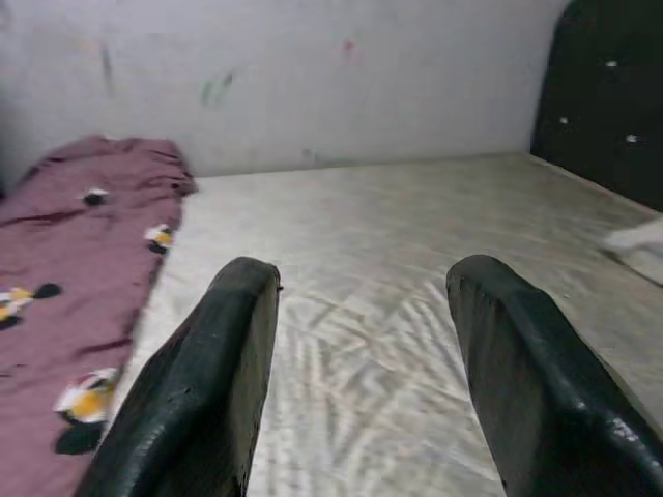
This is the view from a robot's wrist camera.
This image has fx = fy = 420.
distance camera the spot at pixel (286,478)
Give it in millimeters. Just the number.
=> 486
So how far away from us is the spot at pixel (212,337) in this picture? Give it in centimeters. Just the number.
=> 6.6
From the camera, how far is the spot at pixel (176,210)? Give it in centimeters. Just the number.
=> 110.7
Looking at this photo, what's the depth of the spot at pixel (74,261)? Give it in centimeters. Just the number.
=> 88.0
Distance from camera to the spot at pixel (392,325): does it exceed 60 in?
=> no
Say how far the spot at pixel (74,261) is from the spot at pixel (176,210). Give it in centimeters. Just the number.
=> 29.0
